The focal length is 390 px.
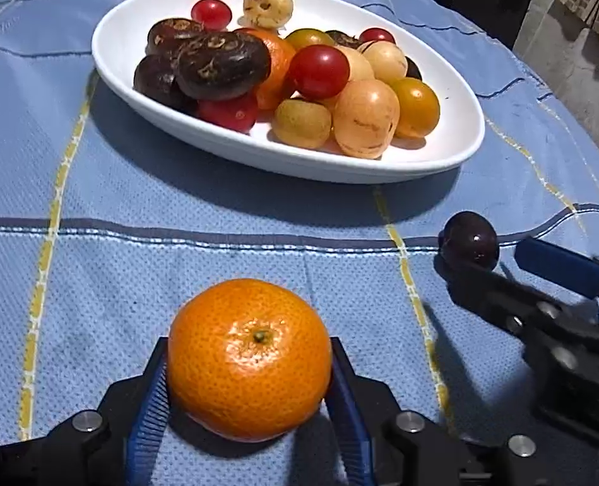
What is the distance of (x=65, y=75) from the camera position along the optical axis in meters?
0.205

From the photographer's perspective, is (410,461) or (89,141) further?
(89,141)

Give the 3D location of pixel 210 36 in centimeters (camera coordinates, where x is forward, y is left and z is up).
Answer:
(15.2, 3.7, 9.2)

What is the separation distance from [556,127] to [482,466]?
1.300 feet

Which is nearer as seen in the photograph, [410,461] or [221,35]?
[410,461]

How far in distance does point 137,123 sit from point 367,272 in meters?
0.140

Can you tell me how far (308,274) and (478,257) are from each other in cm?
8.0

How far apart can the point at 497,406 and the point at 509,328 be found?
2.09 inches

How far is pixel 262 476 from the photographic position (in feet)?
0.358

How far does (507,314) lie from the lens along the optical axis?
12.0 cm

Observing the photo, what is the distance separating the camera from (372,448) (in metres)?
0.073

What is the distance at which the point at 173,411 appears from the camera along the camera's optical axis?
114mm

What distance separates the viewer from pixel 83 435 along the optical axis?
0.211ft

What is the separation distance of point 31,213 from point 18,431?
0.310 feet

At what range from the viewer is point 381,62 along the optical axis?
8.61 inches

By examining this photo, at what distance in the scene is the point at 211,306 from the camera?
98 millimetres

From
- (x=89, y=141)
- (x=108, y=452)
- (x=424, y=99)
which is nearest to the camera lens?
(x=108, y=452)

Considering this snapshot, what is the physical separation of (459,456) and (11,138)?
9.20 inches

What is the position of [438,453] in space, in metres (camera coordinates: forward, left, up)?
(0.068, -0.030, -0.043)

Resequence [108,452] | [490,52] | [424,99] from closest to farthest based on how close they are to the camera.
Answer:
[108,452], [424,99], [490,52]

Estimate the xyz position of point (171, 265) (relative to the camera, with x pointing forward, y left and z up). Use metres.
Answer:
(0.145, 0.050, -0.009)

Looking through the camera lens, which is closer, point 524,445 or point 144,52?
point 524,445

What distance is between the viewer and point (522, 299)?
0.388 feet
